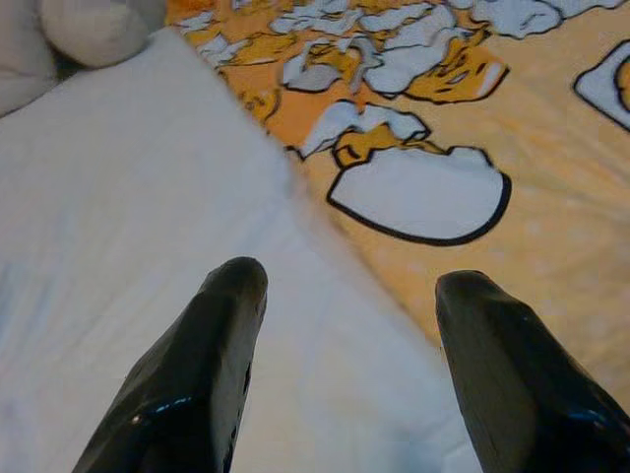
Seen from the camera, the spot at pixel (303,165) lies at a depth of 44 centimeters.
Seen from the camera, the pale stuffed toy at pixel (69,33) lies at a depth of 89 centimeters.
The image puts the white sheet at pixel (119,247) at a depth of 42 centimeters.
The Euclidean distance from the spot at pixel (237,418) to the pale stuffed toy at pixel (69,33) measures 109 centimeters.
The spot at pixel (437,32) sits 57 centimeters from the camera.
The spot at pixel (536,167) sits 34 centimeters from the camera.
